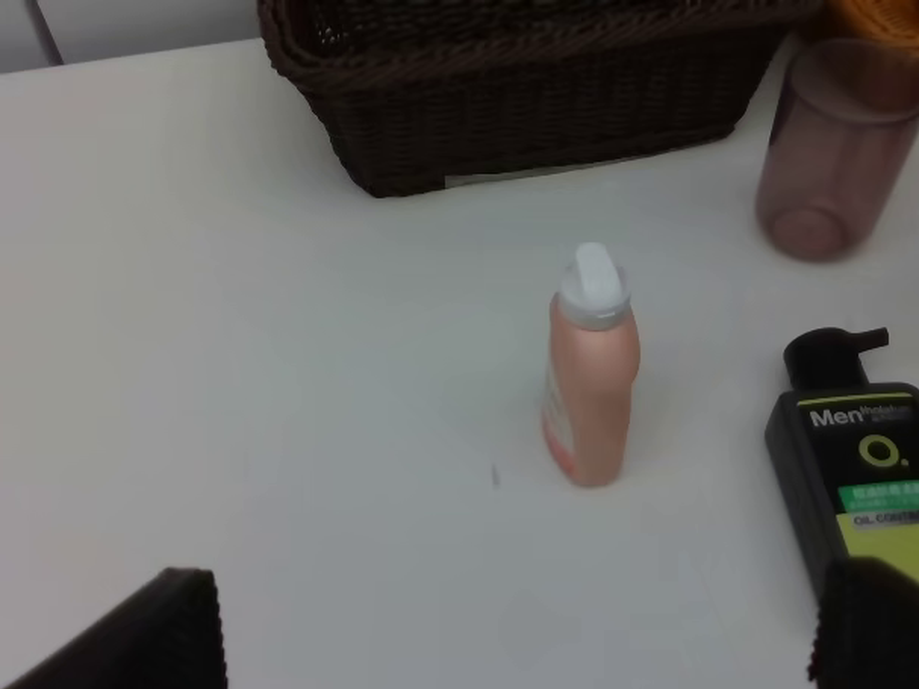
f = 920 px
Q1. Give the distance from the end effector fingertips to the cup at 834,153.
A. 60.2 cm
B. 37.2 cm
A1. B

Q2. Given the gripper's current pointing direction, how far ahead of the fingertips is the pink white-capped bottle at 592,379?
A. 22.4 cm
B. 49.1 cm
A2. A

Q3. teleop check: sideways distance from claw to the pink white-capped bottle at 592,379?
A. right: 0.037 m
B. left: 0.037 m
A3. A

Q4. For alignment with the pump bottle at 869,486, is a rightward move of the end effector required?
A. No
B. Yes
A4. B

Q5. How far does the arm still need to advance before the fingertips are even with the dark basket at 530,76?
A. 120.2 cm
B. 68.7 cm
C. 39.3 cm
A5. C

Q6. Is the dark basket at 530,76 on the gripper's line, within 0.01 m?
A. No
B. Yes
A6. A

